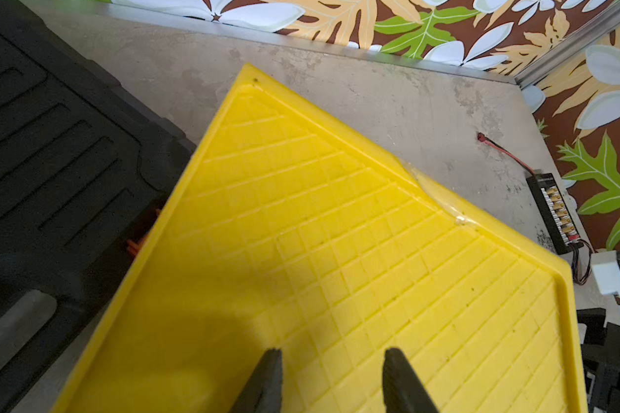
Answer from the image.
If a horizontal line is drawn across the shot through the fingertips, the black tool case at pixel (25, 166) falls above it.
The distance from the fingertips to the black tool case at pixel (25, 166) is 22.5 cm.
